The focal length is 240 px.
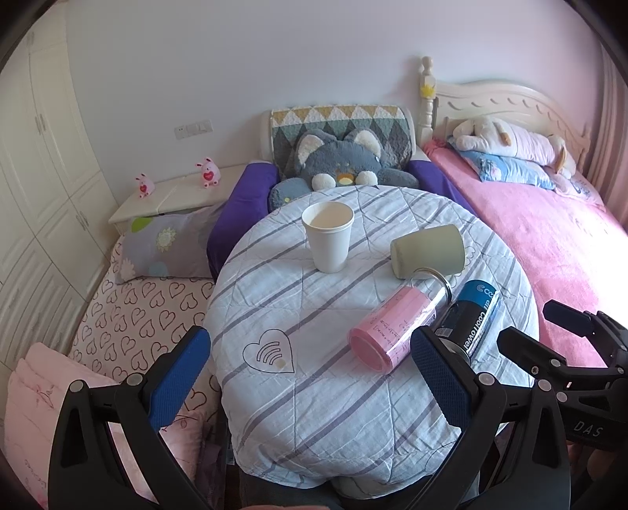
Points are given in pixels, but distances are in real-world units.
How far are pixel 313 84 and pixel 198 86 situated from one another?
645 millimetres

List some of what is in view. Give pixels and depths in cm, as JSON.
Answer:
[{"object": "grey plush cat", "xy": [345, 163], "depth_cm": 94.5}, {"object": "white paper cup", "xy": [329, 235], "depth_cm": 31.8}, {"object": "green cup", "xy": [428, 251], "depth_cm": 30.9}]

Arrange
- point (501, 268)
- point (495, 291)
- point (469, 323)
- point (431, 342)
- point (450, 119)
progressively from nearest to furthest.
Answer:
point (431, 342) < point (469, 323) < point (495, 291) < point (501, 268) < point (450, 119)

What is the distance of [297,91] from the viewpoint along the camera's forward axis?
3.419ft

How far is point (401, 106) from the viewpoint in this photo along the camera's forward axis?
103.3 cm

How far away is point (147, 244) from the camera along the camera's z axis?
992 millimetres

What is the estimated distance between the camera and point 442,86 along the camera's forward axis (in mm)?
883

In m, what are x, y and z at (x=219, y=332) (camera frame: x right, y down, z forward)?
(-0.127, 0.106, 0.318)

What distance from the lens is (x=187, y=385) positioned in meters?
0.080

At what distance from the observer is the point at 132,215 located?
1143 millimetres

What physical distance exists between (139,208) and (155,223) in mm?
305

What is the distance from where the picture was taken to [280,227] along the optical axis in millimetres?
473

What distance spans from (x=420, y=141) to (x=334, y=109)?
0.504 m

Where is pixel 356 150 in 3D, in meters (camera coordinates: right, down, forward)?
(0.201, -0.456, 0.937)

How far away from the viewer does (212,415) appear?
1.904 ft

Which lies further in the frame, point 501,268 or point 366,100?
point 366,100

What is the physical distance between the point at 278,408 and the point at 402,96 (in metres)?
1.391

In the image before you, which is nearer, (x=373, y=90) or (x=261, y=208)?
(x=261, y=208)
